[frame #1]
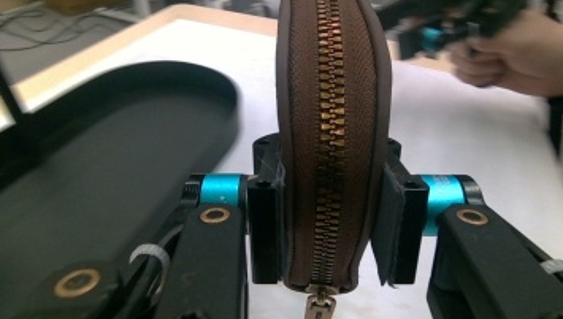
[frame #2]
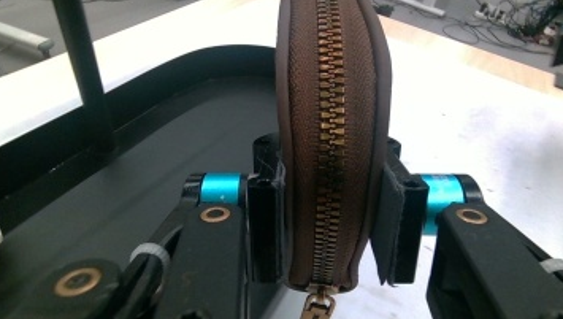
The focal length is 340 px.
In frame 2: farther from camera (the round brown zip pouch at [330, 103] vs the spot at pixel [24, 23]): the spot at pixel [24, 23]
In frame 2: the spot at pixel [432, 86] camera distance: 337 mm
